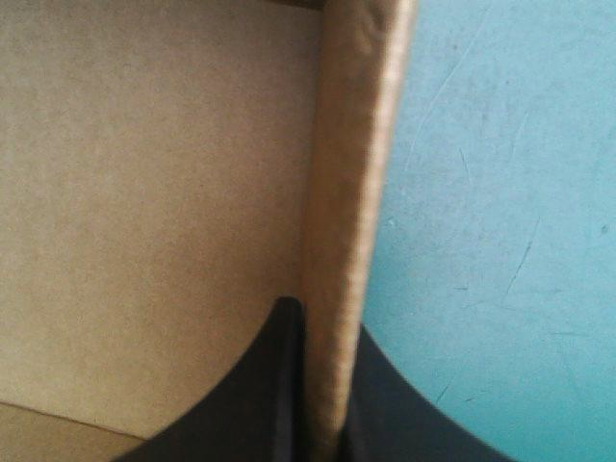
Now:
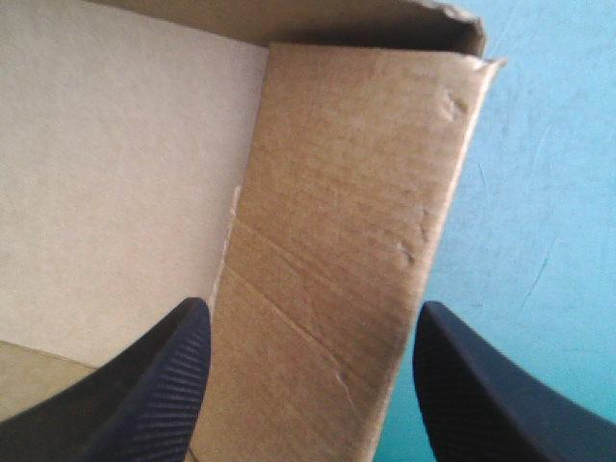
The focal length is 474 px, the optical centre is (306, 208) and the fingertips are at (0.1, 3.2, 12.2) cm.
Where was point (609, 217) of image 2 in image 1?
[591, 199]
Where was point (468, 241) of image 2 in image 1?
[451, 224]
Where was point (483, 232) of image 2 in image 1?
[466, 215]
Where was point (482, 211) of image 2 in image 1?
[465, 195]
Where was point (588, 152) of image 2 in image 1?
[566, 137]
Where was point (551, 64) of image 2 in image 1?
[527, 58]
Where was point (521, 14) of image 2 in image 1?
[496, 13]
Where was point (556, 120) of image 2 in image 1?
[534, 108]
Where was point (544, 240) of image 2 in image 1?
[527, 222]
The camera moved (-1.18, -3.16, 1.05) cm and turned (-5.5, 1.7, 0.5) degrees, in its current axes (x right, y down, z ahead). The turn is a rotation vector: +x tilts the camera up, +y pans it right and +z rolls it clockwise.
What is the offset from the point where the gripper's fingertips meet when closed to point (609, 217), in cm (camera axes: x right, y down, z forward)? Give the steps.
Match in image 1: (591, 199)
Lens distortion: small
Without the rotation = (591, 199) rotated by (5.5, -1.7, -0.5) degrees = (574, 151)
Disparity in y = 151 − 217 = -66 px
Pixels from centre = 151 − 208 = -57 px
Depth = (focal length × move down − pixels from centre × move ahead) ÷ disparity = (474 × (-3.16) − (-57) × 1.05) ÷ (-66) = (-1497.84 − (-59.85)) ÷ (-66) = -1437.99 ÷ (-66) = 21.8 cm
Right of the camera ≈ 13.7 cm
Down from the camera ≈ 0.4 cm
Offset = (right, down, depth) − fingertips = (13.7, 0.4, 21.8) − (0.1, 3.2, 12.2) = (13.6, -2.8, 9.6) cm
Would the fingertips close on that exact spot? no
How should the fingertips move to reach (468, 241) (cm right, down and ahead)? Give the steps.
Match in image 1: (451, 224)
Lens distortion: small
Without the rotation = (451, 224) rotated by (5.5, -1.7, -0.5) degrees = (436, 177)
Disparity in y = 177 − 241 = -64 px
Pixels from centre = 177 − 208 = -31 px
Depth = (focal length × move down − pixels from centre × move ahead) ÷ disparity = (474 × (-3.16) − (-31) × 1.05) ÷ (-64) = (-1497.84 − (-32.55)) ÷ (-64) = -1465.29 ÷ (-64) = 22.9 cm
Right of the camera = (x − centre x) × depth ÷ focal length = (468 − 306) × 22.9 ÷ 474 = 7.8 cm
Down from the camera = (y − centre y) × depth ÷ focal length = (241 − 208) × 22.9 ÷ 474 = 1.6 cm
Offset = (right, down, depth) − fingertips = (7.8, 1.6, 22.9) − (0.1, 3.2, 12.2) = (7.7, -1.6, 10.7) cm
Would the fingertips close on that exact spot? no
